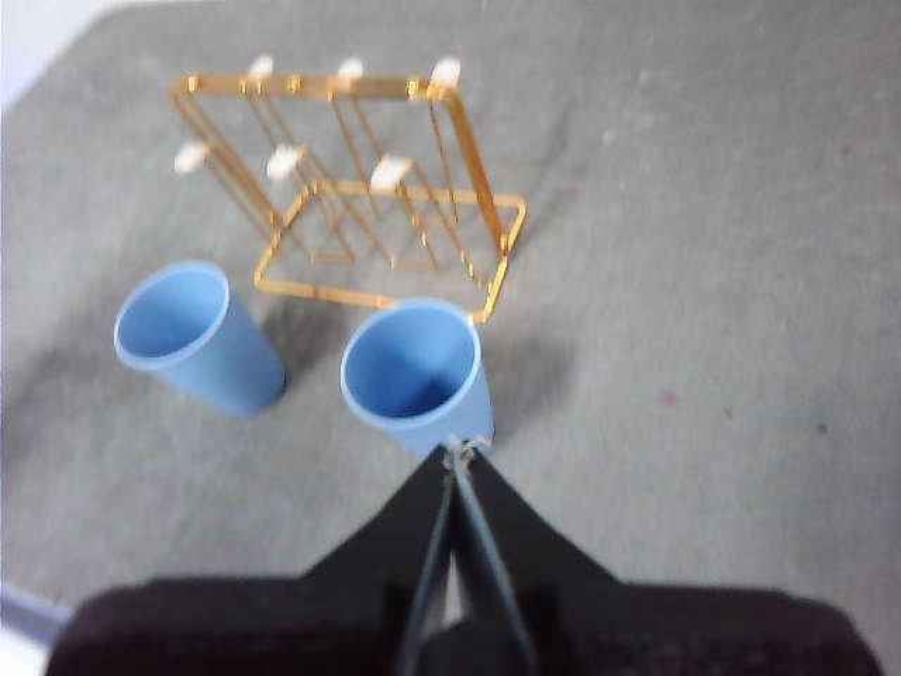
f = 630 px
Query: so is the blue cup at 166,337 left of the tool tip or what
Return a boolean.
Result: true
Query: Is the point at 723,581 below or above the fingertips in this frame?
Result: below
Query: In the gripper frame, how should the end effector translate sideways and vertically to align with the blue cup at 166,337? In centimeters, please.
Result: 21.8 cm to the left and 9.9 cm down
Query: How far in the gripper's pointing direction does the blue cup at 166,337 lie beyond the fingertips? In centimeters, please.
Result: 33.6 cm
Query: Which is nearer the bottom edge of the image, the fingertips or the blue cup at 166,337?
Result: the fingertips
